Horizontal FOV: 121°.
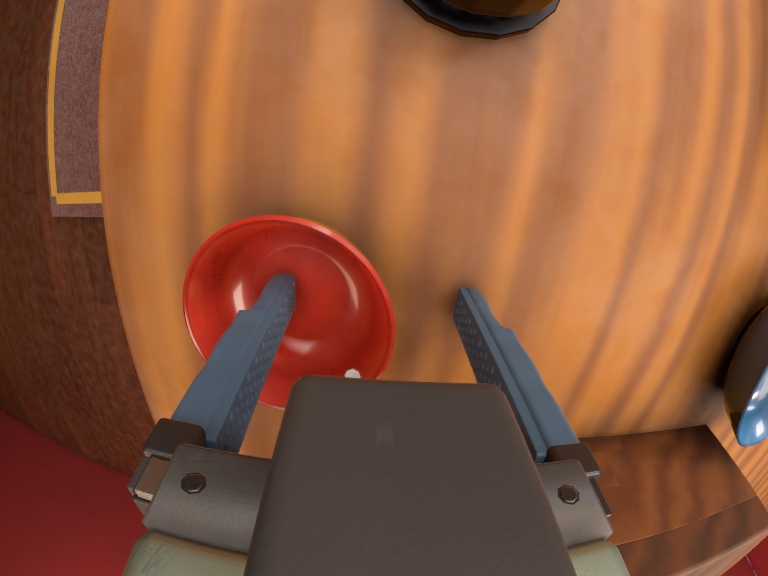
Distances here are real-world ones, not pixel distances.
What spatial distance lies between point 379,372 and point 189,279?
0.282 feet

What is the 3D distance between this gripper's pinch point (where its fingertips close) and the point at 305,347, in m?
0.044

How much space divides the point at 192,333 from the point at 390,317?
86 mm

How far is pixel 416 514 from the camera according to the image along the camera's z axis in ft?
0.099

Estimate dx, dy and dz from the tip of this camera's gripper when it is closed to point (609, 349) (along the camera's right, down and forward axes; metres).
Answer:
(0.135, 0.032, 0.013)

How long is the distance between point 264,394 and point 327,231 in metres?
0.086

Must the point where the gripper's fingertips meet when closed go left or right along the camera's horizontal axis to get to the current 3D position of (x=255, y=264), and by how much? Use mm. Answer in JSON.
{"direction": "left", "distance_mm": 56}

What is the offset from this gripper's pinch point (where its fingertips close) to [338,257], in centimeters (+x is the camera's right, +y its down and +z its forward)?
(-1.6, -1.8, -1.2)

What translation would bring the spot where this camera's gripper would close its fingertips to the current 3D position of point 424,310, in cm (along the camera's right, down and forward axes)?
(2.3, 0.7, 0.7)

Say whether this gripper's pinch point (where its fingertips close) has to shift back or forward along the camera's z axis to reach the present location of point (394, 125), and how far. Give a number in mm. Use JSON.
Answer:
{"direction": "back", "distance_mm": 27}

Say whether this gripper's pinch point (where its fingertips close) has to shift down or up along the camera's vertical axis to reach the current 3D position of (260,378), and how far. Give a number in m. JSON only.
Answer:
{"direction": "down", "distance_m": 0.025}

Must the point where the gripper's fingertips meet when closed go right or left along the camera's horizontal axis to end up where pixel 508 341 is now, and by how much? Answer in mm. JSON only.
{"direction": "right", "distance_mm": 48}

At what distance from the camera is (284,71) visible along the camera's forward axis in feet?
0.434

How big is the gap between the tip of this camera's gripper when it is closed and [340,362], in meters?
0.036

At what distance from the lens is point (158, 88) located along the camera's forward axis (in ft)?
0.437

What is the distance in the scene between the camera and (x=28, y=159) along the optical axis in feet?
2.857

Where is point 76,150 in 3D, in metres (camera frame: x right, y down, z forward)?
(-1.032, -0.462, 0.845)

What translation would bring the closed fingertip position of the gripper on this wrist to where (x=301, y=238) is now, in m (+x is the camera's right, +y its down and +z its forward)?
(-0.032, -0.026, -0.016)

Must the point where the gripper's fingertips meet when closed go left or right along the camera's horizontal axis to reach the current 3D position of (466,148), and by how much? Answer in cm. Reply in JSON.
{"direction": "right", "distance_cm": 3.9}

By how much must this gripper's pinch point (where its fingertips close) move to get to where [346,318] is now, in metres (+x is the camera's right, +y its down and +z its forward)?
(-0.014, 0.010, 0.002)
